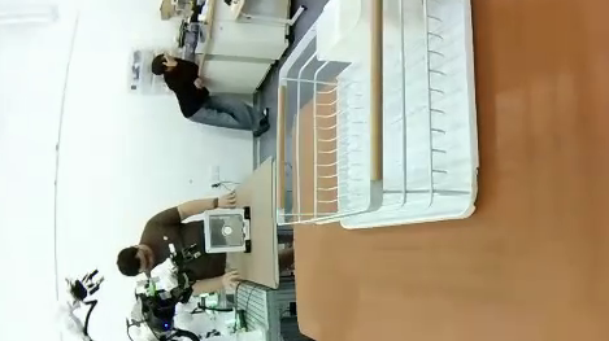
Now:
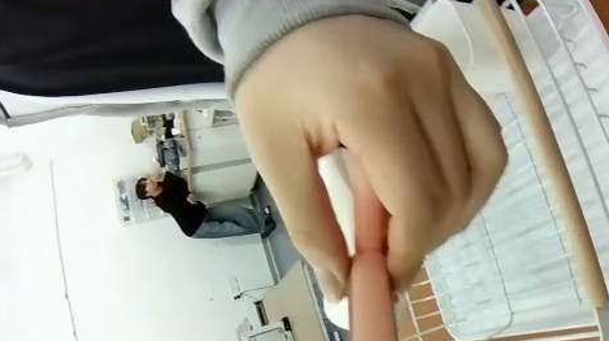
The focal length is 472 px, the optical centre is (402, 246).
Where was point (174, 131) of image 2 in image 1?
[200, 17]
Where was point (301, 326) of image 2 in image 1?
[258, 217]
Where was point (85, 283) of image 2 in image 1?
[78, 138]
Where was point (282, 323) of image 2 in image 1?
[243, 211]
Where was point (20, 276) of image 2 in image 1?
[19, 119]
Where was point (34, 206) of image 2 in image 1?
[50, 56]
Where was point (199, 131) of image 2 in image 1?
[222, 23]
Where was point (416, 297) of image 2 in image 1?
[329, 191]
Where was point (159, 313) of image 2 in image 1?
[139, 182]
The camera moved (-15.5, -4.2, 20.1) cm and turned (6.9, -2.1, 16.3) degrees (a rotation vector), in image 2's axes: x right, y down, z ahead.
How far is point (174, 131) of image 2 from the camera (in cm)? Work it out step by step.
In image 1: (200, 17)
Lens distortion: too large to triangulate
Estimated depth ≈ 436.7 cm
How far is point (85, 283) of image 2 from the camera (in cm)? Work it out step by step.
In image 1: (78, 138)
Lens distortion: too large to triangulate
Estimated depth ≈ 426.5 cm
